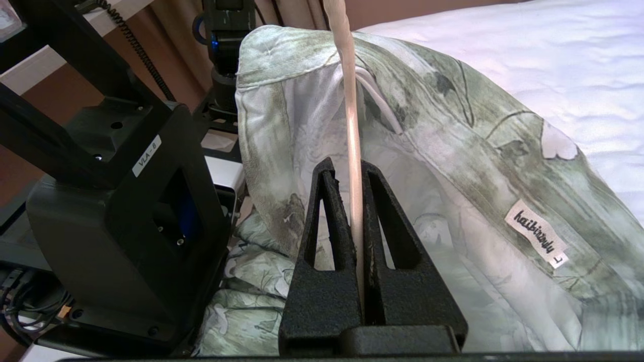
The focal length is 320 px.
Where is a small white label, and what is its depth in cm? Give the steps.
Location: (155, 145)
Endpoints: (133, 174), (160, 138)
Apparent size = sqrt((160 - 133)^2 + (174 - 138)^2) = 45 px
Actual size ≈ 3.8 cm
Depth = focal length * actual size / apparent size = 320 * 3.8 / 45 = 27.0 cm
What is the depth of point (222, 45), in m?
0.507
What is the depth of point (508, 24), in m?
0.608
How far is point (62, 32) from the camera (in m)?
0.224
